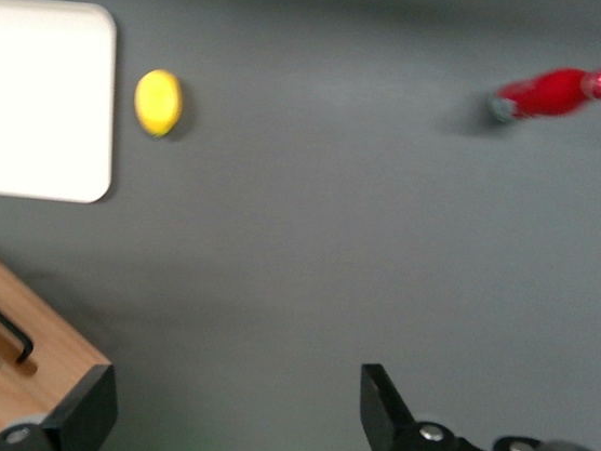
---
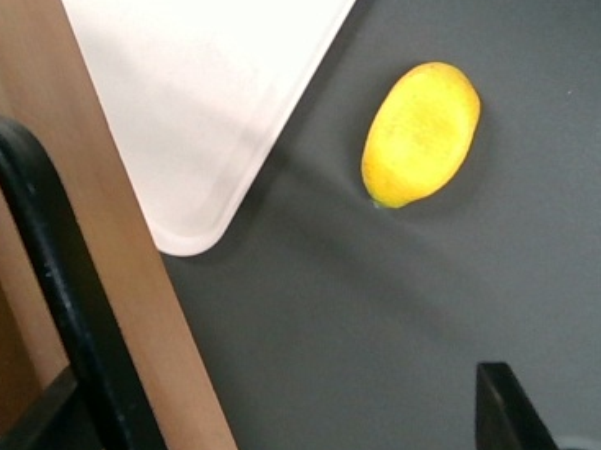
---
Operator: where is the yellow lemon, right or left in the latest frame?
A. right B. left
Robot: A
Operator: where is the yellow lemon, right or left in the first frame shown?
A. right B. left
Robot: B
